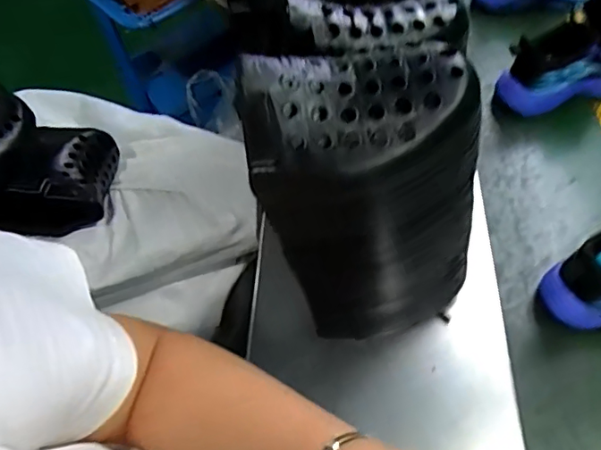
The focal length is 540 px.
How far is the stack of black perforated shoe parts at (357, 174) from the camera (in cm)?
40.6
